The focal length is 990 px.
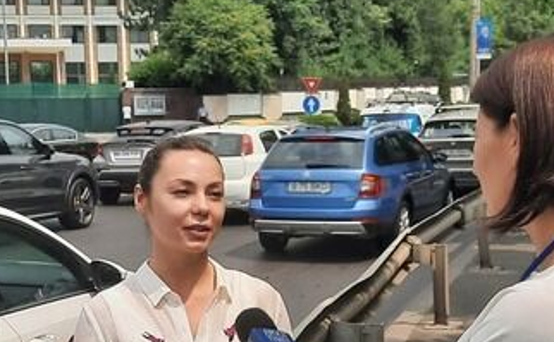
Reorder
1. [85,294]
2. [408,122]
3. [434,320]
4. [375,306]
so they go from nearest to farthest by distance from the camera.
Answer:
[85,294]
[375,306]
[434,320]
[408,122]

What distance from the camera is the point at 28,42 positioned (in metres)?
71.3

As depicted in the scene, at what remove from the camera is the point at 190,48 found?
154 feet

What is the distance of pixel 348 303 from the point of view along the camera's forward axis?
5025 mm

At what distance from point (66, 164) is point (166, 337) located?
509 inches

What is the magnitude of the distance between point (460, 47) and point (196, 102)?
101 feet

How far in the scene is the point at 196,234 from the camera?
2.41m

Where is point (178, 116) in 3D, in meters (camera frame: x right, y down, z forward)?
(-4.75, -2.63, 47.53)

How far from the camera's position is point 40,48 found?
72.4 meters

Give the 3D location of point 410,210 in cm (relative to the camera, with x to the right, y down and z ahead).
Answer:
(170, 51, 1283)

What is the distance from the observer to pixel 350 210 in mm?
11692

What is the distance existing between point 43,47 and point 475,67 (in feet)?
141

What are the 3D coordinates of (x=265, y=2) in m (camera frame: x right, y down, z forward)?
(-0.56, -8.06, 48.18)

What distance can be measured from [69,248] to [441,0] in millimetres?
67655

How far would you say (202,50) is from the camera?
46230 mm

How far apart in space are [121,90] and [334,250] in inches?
1479

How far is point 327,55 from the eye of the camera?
181 feet

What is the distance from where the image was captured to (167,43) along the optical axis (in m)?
48.0

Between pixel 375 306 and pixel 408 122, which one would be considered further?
pixel 408 122

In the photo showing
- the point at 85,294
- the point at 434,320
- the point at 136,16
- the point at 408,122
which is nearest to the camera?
the point at 85,294

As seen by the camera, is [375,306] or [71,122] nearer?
[375,306]

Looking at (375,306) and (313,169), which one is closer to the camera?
(375,306)

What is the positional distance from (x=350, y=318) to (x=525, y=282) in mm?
3630
